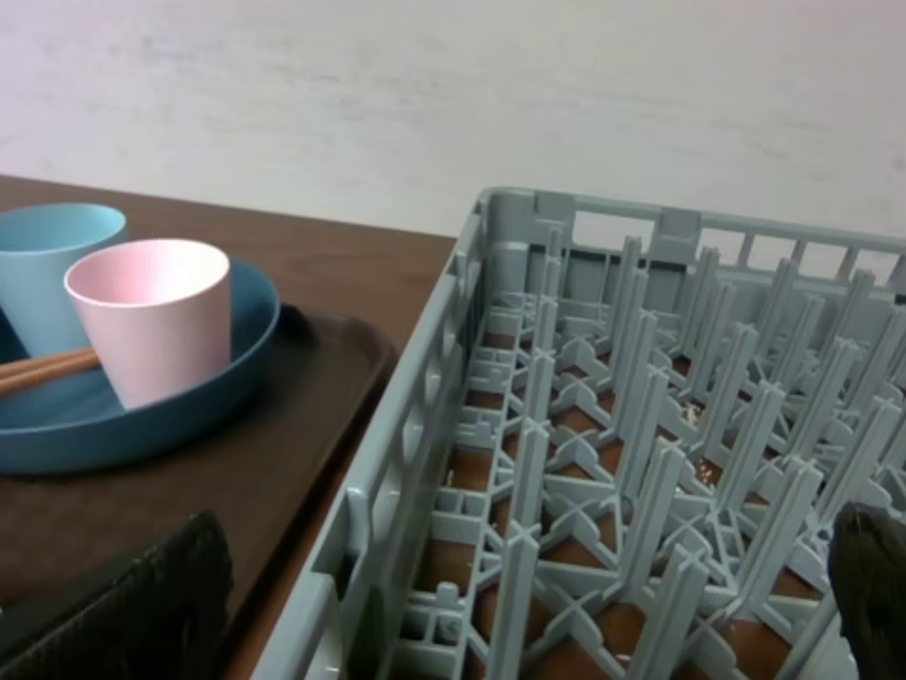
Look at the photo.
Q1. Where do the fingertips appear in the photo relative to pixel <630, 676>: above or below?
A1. The fingertips appear above pixel <630, 676> in the photo.

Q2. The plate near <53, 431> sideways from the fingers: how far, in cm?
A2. Maybe 20.5cm left.

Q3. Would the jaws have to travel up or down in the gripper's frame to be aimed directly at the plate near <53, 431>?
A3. The gripper should go down.

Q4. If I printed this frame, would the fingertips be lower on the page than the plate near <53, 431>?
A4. Yes.

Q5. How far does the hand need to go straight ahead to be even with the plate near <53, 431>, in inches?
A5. 6.0in ahead.

